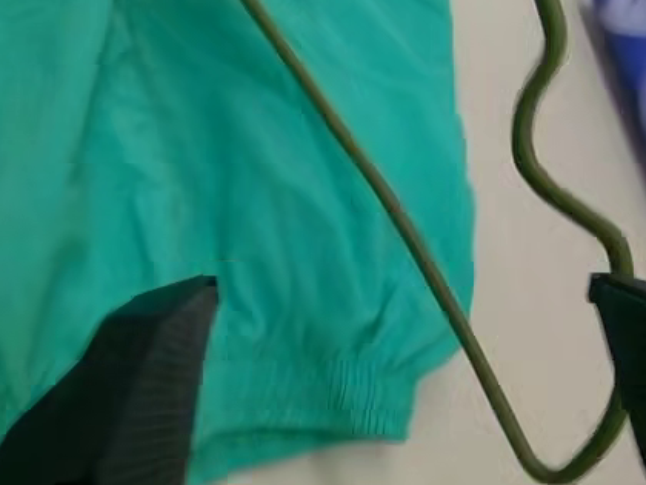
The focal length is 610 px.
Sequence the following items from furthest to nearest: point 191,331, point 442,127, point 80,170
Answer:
point 442,127 > point 80,170 > point 191,331

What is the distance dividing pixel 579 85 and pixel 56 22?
17.79 inches

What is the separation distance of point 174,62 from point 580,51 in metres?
0.438

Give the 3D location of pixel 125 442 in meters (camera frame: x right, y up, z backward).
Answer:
(-0.021, -0.021, -0.064)

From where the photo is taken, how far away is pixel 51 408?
0.066m

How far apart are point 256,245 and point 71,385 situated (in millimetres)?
163

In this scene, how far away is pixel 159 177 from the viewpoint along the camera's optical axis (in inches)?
8.76

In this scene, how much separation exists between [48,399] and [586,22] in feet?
2.063

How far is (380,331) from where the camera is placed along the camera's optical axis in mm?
247

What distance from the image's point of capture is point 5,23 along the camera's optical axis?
19.9cm

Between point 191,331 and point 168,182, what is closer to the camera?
point 191,331

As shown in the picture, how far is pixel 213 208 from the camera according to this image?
0.754ft

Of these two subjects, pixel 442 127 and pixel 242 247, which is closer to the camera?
pixel 242 247

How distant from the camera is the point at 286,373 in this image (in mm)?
230

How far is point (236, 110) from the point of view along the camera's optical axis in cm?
25.0

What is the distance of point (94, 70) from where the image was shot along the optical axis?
0.700 ft

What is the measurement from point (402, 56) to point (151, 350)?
301mm

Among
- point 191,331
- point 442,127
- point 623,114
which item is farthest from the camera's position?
point 623,114

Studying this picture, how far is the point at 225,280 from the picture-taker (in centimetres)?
22.4

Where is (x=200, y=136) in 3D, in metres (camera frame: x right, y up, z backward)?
(-0.047, 0.041, -0.238)

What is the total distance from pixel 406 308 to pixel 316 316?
0.146 ft

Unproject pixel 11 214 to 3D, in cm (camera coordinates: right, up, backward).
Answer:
(-9.0, 0.8, -17.7)

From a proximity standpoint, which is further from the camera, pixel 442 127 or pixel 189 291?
pixel 442 127
